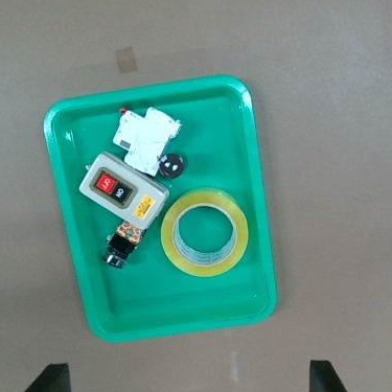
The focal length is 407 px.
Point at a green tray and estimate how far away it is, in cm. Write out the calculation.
Position in the image: (260, 202)
Edges: (143, 86), (180, 334)
Size in pixels = √((180 − 143)² + (334 − 86)²) = 251 px
Physical size ≈ 33.7 cm
Distance from the camera = focal length × physical size / size in pixels = 407 × 33.7 / 251 = 54.6 cm
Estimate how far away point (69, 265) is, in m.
0.57
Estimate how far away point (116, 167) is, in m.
0.49
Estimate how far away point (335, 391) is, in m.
0.12
